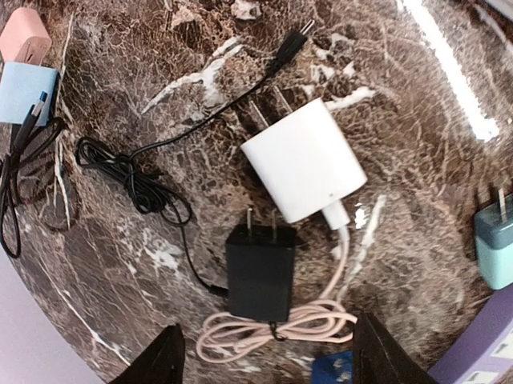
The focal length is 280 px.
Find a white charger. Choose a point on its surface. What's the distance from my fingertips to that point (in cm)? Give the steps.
Where the fingertips would meet: pixel (256, 338), depth ≈ 9.2 cm
White charger: pixel (305, 163), depth ≈ 11.4 cm
Ahead = object depth − fingertip depth = 11.4 − 9.2 = 2.2 cm
Right of the fingertips ≈ 2.1 cm
Down from the fingertips ≈ -6.6 cm
Straight-line distance = √(ahead² + right² + down²) = √(2.2² + 2.1² + (-6.6)²) = 7.3 cm
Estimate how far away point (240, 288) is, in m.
0.140
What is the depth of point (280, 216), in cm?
15.1
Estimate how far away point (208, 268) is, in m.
0.172
